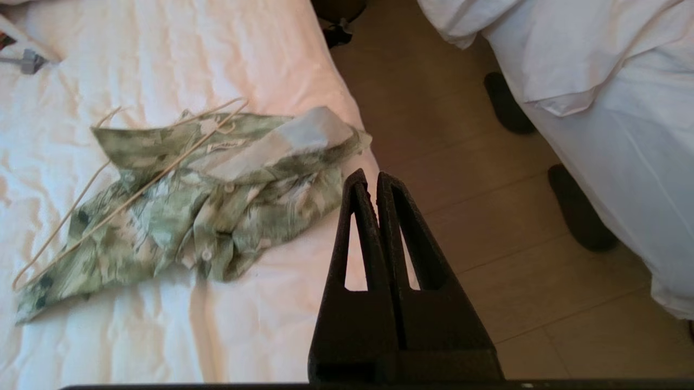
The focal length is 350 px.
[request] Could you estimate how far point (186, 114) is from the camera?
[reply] ~56.3cm
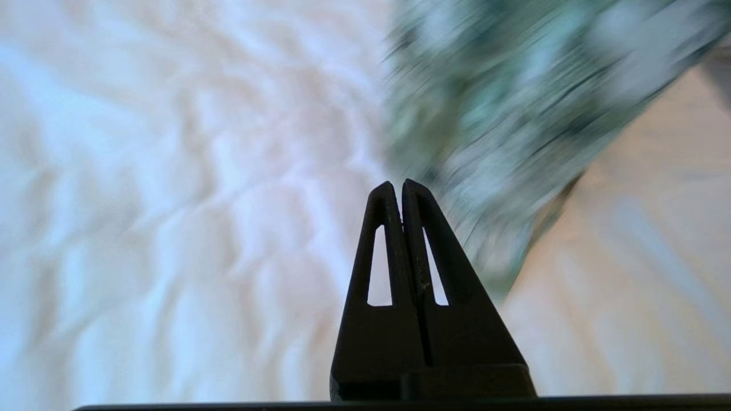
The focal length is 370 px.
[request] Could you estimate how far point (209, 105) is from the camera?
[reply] ~35.0cm
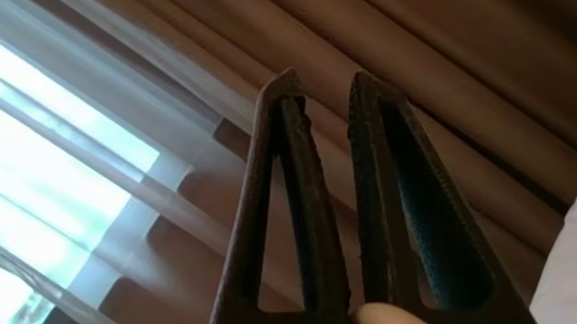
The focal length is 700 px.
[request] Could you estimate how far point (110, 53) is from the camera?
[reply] ~161.3cm
